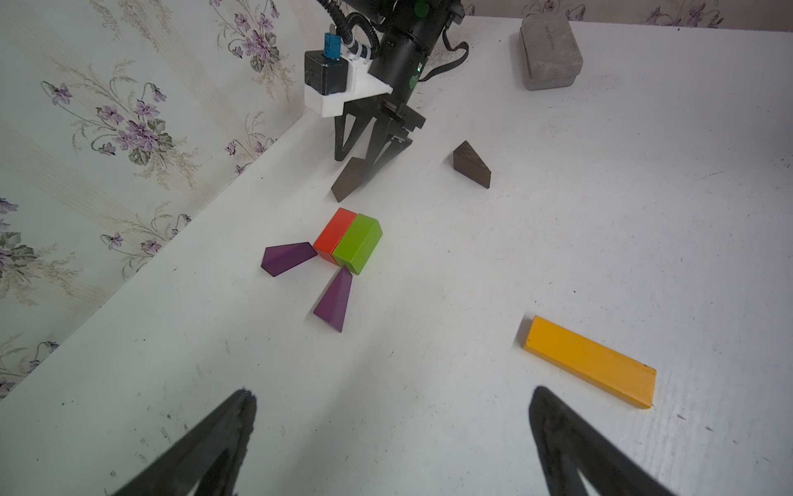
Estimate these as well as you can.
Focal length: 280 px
Looking at the gripper, is the red block off to its left or its right?
Answer: left
how far forward along the tool axis is the orange bar at (604,367) relative to the finger tips
Use inches.
Answer: about 3.8 inches
Does the orange bar at (604,367) lie left or right of the jaws?
Answer: right
